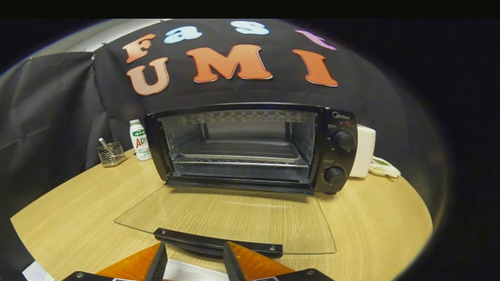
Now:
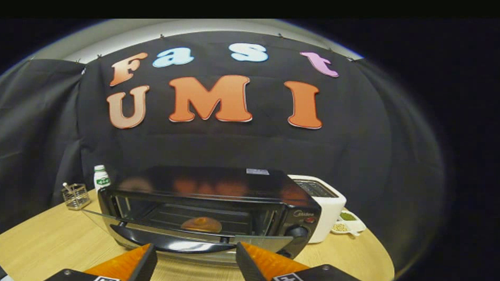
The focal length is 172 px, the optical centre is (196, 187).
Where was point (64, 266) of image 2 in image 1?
[102, 208]
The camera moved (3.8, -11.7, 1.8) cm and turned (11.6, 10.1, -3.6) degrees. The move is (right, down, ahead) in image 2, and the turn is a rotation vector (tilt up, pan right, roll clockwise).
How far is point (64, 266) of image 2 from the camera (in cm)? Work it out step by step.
Match in image 1: (102, 208)
Lens distortion: too large to triangulate
Depth ≈ 29.1 cm
